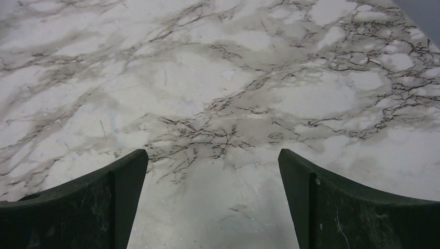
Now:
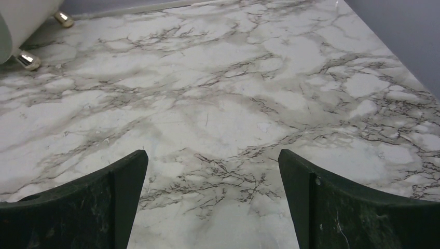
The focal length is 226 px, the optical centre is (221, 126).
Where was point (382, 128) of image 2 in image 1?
[351, 55]
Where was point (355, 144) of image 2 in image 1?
[324, 78]
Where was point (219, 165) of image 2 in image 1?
[186, 125]
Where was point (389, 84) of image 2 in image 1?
[357, 4]
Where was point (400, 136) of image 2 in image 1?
[369, 61]
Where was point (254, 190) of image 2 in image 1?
[226, 144]
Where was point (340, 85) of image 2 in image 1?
[305, 15]
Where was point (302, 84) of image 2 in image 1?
[264, 20]
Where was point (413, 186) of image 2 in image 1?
[383, 110]
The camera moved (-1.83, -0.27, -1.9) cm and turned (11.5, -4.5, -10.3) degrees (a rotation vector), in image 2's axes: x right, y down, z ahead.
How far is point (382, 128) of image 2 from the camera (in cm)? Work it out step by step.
Match in image 1: (351, 55)
Lens distortion: small
Corrected for the turn = (351, 55) rotated by (-11.5, 4.5, 10.3) degrees = (378, 126)
Parallax in x = 378 - 382 = -4 px, too small to triangulate
Estimated depth: about 25.3 cm
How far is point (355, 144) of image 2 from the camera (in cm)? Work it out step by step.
Match in image 1: (324, 78)
Lens distortion: small
Corrected for the turn = (324, 78) rotated by (-11.5, 4.5, 10.3) degrees = (348, 144)
Parallax in x = 348 - 355 = -7 px, too small to triangulate
Estimated depth: about 24.2 cm
